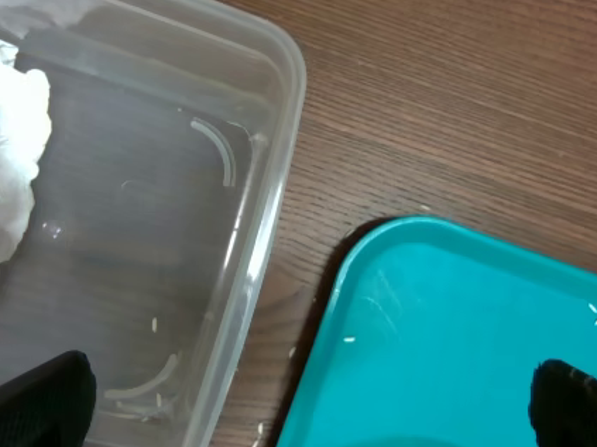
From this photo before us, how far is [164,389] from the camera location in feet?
0.784

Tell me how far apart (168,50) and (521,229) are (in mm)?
225

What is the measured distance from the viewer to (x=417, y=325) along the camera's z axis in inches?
10.08

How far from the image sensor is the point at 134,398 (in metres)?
0.237

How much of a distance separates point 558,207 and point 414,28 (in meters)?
0.138

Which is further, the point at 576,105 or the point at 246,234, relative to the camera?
the point at 576,105

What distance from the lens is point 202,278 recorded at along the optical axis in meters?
0.243

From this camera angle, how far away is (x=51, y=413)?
83 millimetres

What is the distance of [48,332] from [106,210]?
6.7cm

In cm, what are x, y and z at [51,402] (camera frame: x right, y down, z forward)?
(-4.4, 3.2, 8.3)

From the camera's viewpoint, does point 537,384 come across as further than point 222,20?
No

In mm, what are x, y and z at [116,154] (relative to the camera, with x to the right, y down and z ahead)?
(-95, -36, 241)

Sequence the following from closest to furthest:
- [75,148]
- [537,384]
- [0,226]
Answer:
1. [537,384]
2. [0,226]
3. [75,148]

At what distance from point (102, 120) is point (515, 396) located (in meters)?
0.276

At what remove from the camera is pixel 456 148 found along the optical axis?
0.869 ft

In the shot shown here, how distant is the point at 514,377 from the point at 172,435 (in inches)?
7.56

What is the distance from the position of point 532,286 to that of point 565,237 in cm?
3.8

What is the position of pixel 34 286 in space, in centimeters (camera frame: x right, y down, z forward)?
(-13.2, 3.2, 23.4)

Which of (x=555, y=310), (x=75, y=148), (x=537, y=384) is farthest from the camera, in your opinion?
(x=555, y=310)

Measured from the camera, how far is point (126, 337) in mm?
238

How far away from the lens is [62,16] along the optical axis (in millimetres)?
240

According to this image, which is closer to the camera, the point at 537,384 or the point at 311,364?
the point at 537,384

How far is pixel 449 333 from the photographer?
0.846 feet
